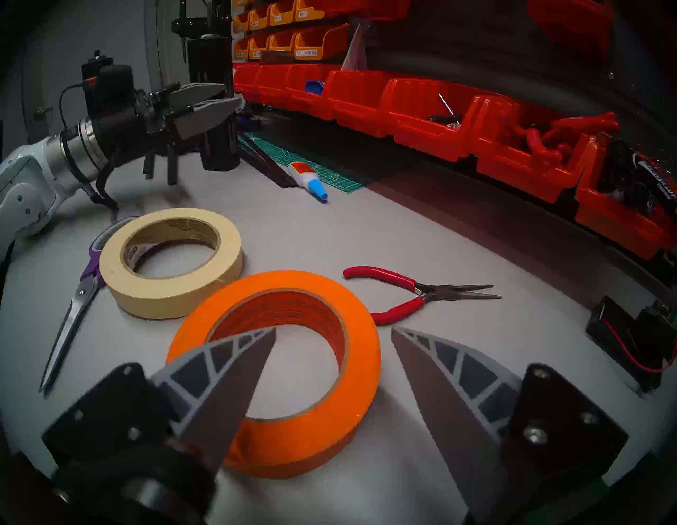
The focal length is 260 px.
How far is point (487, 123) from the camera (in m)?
0.22
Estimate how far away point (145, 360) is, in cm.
15.5
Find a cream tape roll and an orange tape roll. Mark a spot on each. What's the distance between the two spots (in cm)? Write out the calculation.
Cream tape roll: at (163, 298), depth ≈ 16.7 cm
Orange tape roll: at (283, 447), depth ≈ 9.8 cm
Difference across the image ≈ 11.0 cm
Depth difference = 16.7 - 9.8 = 6.9 cm
Total distance = √(difference across the image² + depth difference²) = √(11.0² + 6.9²) = 13.0 cm
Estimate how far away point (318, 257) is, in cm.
25.3
